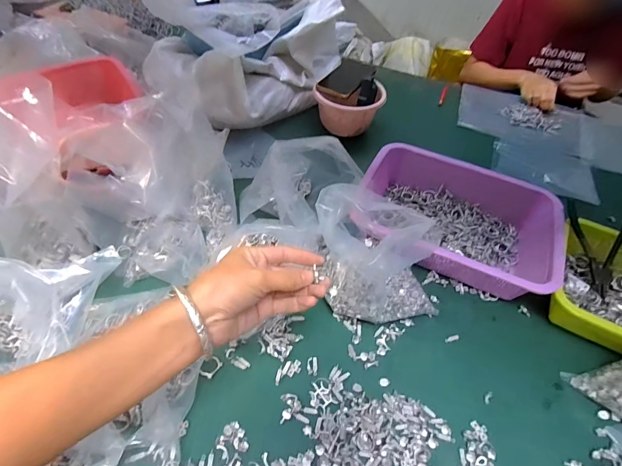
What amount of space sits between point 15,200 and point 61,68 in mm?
404

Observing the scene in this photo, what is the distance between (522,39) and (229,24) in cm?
82.0

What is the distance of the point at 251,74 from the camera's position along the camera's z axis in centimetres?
71.9

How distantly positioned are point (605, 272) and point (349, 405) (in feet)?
1.452

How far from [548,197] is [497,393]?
32.5 cm

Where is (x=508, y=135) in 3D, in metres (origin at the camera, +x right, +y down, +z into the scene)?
(0.446, -0.220, 0.814)

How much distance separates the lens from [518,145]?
797 millimetres

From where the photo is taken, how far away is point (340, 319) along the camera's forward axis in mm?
502

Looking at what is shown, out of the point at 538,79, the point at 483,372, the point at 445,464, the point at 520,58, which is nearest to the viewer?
the point at 445,464

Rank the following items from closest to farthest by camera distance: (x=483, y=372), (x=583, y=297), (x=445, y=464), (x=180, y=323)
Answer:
(x=180, y=323) → (x=445, y=464) → (x=483, y=372) → (x=583, y=297)

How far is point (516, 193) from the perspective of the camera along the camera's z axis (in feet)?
1.998

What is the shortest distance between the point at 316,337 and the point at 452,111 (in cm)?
68.6

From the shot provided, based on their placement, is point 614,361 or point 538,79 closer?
point 614,361

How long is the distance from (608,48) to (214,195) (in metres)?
1.118

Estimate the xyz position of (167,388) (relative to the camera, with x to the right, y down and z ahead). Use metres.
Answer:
(-0.166, 0.180, 0.416)

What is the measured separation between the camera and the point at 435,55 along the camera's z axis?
140.0cm

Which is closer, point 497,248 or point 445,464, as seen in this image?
point 445,464

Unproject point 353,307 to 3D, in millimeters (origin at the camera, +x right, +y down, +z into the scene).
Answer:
(56, 98, 473)

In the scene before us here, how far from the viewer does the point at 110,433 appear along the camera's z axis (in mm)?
347

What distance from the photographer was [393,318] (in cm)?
48.8

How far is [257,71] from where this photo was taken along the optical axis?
2.345ft

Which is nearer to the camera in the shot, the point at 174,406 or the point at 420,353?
the point at 174,406

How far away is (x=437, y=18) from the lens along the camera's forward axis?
5.580 ft
